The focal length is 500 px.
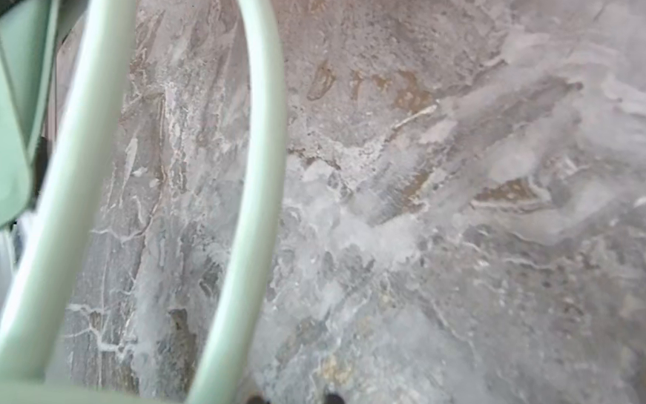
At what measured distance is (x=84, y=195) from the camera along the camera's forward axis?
64mm

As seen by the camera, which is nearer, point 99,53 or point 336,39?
point 99,53

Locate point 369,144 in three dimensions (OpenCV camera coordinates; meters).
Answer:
(0.015, -0.019, 0.166)

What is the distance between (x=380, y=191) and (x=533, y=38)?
0.060 m

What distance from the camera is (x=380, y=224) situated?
0.506 feet

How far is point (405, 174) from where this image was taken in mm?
153

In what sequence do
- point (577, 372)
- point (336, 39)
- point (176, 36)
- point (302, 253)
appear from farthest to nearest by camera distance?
point (176, 36) → point (336, 39) → point (302, 253) → point (577, 372)

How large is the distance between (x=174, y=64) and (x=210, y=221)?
4.81 inches

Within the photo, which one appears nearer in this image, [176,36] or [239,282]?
[239,282]

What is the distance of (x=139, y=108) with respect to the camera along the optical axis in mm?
305

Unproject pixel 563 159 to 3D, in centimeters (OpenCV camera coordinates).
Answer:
(5.7, -1.0, 12.3)

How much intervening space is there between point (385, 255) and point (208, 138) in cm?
12.2

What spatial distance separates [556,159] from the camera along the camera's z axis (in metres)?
0.125

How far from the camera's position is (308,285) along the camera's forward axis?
0.167 m

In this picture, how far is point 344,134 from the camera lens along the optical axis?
0.176 m

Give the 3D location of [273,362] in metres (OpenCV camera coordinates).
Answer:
(-0.017, 0.048, 0.168)

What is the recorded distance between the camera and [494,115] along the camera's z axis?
13.8cm

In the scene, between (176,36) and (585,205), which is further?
(176,36)

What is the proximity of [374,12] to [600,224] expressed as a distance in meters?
0.108

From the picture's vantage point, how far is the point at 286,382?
0.162 m

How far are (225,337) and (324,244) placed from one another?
0.089 metres

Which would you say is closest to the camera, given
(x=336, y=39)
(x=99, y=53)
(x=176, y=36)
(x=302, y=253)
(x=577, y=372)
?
(x=99, y=53)

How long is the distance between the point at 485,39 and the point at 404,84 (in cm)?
2.8
